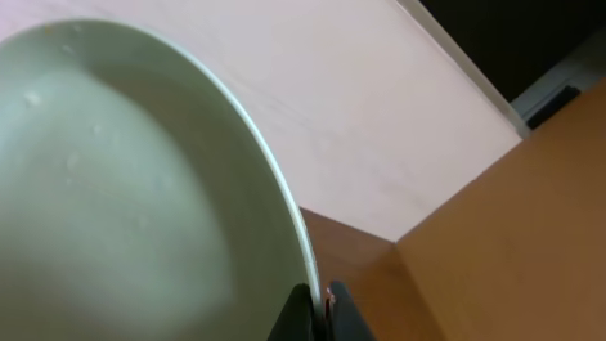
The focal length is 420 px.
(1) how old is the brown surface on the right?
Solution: can't tell that from a photo
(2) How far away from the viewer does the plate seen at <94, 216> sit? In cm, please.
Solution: 12.4 centimeters
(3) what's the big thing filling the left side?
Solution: looks like a pale green plate
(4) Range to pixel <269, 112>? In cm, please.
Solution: 58.5 centimeters
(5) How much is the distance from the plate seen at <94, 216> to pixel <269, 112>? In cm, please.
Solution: 47.1 centimeters
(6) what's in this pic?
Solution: A blurry close-up of a pale green, plate-like object with a dark gripper tip at its edge, with white and brown surfaces and a dark area behind.
